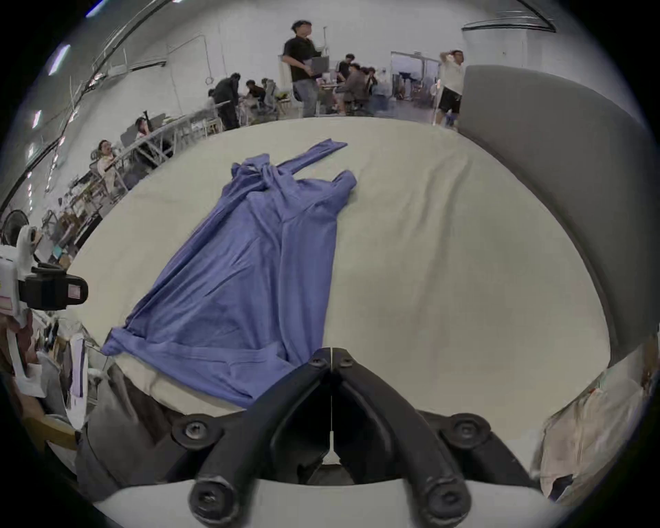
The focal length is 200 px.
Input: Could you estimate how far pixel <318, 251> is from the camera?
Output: Roughly 26.6 centimeters.
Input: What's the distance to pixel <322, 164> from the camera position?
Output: 47.0 centimeters, roughly.
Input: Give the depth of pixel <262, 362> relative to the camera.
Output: The camera is 17.2 centimeters from pixel <262, 362>.
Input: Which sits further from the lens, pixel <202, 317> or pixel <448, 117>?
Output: Pixel <448, 117> is more distant.
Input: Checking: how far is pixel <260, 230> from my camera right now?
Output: Estimated at 29.8 centimeters.
